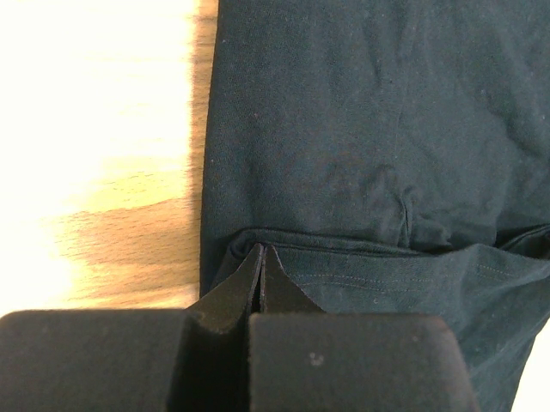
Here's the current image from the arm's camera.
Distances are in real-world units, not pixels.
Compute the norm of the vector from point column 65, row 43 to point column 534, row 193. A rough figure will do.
27 centimeters
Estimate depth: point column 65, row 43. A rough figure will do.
11 centimeters
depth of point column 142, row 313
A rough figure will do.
3 centimeters
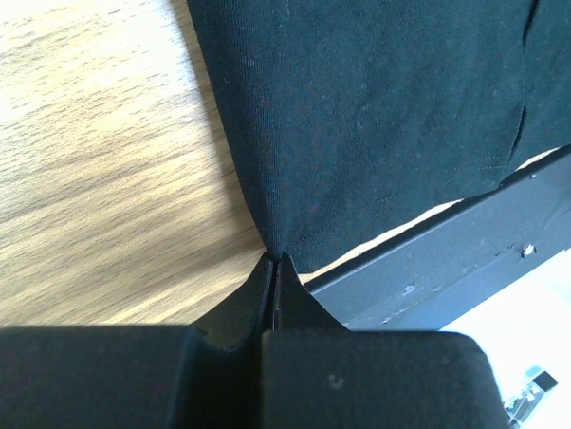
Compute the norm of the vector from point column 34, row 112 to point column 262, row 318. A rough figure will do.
8 centimeters
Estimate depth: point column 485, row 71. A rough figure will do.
16 centimeters
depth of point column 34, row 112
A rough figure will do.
9 centimeters
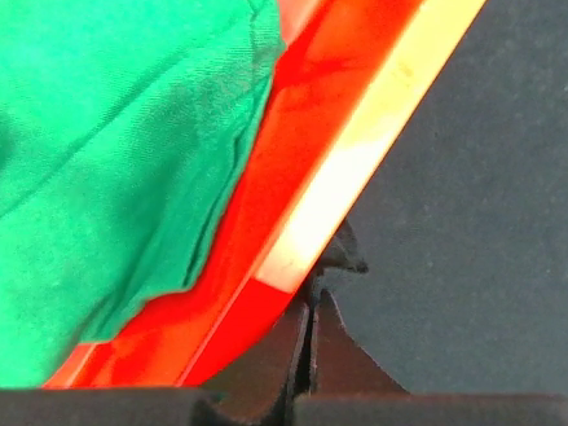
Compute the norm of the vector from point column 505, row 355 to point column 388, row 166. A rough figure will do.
12 centimeters
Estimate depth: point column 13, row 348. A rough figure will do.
17 centimeters
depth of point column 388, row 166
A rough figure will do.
21 centimeters
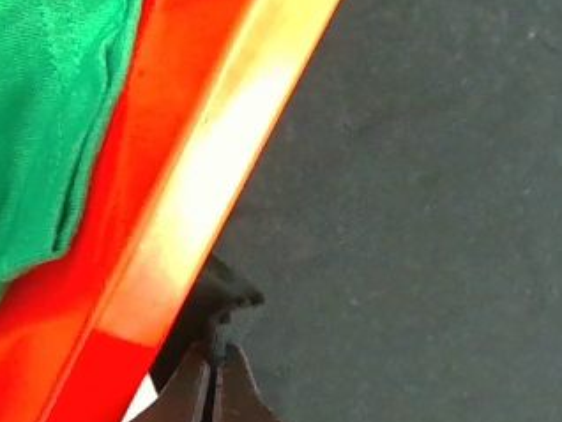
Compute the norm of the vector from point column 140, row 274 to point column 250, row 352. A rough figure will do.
10 centimeters
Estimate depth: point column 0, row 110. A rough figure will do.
16 centimeters
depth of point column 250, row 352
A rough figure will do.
21 centimeters
